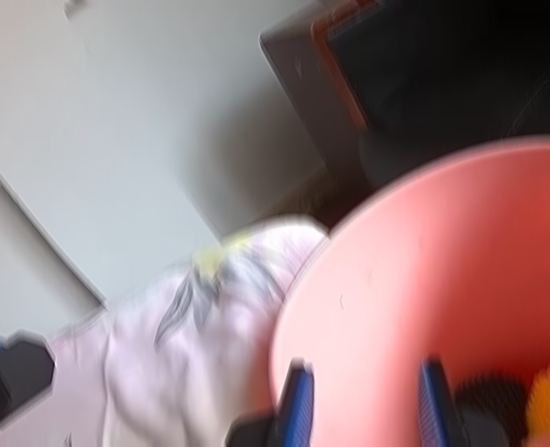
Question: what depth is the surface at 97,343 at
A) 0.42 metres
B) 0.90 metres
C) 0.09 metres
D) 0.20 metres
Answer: A

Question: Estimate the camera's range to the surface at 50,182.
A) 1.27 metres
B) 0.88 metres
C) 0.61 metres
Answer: B

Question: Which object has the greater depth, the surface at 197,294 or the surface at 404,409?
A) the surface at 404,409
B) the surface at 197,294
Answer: B

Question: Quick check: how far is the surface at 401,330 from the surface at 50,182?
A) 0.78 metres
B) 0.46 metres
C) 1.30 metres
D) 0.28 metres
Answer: A

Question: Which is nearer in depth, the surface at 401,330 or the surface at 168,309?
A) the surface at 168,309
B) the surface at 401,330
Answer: B

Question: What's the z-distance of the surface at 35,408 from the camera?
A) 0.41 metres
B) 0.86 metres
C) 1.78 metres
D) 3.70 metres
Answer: A

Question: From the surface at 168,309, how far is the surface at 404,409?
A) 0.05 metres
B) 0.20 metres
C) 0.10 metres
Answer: B

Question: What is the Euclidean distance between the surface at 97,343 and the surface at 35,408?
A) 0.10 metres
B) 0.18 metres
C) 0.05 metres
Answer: A

